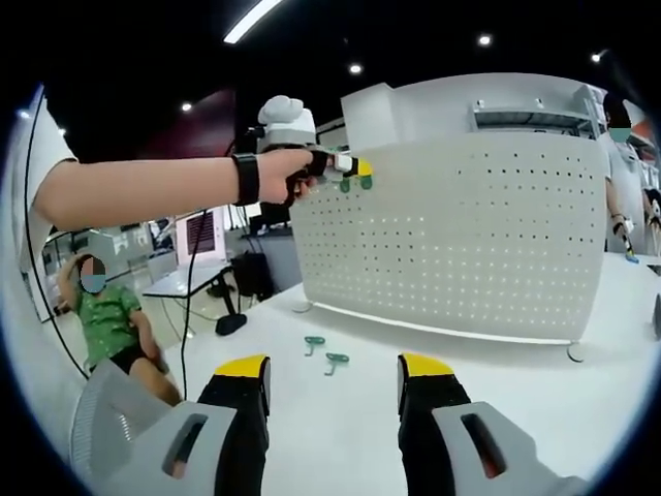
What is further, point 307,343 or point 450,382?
point 307,343

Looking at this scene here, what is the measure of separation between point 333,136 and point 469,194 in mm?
3957

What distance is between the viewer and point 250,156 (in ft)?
0.686

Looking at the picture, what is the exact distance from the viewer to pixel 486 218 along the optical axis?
28.5cm

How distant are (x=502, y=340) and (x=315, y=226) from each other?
1.606ft

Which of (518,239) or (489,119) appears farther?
(489,119)

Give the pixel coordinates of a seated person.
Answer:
[103,320]

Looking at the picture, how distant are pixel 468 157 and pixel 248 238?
2.862 meters

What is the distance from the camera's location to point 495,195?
10.45 inches

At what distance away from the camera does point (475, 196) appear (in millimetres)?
288

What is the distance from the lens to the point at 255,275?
2613 mm

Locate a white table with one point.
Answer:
[537, 398]

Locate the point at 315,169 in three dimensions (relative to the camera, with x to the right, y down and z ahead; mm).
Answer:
(-26, -119, 286)

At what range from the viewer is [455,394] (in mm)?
62

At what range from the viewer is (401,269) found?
1.357 feet

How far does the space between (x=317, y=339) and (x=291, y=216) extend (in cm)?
32.0

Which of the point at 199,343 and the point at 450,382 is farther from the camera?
the point at 199,343

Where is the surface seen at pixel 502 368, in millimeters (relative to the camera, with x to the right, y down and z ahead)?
(279, 186, 244)

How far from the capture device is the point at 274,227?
304.6 centimetres
